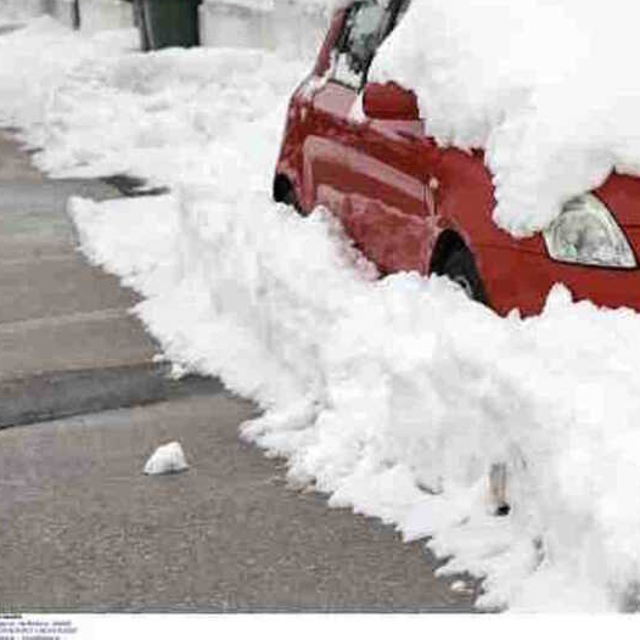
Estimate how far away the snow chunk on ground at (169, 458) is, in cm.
602.0
